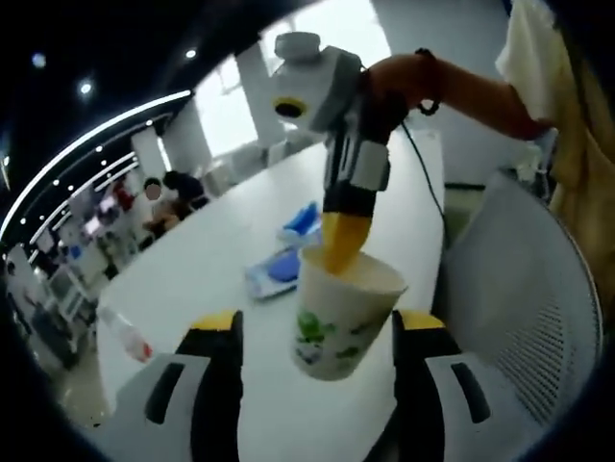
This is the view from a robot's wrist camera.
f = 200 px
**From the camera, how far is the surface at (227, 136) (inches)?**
137.3 inches

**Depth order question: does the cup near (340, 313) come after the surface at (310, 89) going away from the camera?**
no

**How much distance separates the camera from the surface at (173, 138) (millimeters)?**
4378 millimeters

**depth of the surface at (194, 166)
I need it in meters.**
4.509 meters

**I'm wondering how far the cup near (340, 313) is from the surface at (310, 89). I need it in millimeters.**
145 millimeters

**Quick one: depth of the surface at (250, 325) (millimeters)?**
311 millimeters

